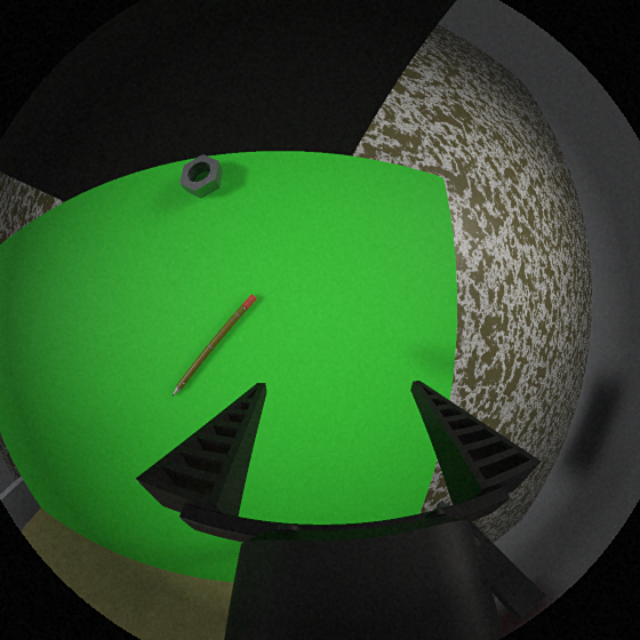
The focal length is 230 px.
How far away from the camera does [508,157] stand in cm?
110.8

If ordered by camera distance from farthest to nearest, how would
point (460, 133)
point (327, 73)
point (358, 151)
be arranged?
point (460, 133) → point (358, 151) → point (327, 73)

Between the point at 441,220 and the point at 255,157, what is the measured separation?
0.757 ft

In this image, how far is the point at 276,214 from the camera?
0.205 metres

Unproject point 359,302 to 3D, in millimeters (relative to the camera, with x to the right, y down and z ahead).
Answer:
(40, -18, 227)

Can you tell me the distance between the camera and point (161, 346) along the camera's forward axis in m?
0.194

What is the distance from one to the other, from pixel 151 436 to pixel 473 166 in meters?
1.894

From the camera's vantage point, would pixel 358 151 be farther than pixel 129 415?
Yes

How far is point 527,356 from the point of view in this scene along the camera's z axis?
1248 mm

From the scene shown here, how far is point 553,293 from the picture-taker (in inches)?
51.14

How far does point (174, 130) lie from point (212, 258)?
21.00 inches

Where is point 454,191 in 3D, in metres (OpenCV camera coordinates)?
(0.777, -0.743, 1.013)

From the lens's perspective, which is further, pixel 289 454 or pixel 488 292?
pixel 488 292

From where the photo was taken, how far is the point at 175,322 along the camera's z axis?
7.71 inches

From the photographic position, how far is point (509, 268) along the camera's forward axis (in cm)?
113.3

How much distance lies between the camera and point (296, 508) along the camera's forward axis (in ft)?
0.776

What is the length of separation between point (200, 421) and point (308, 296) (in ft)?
0.582
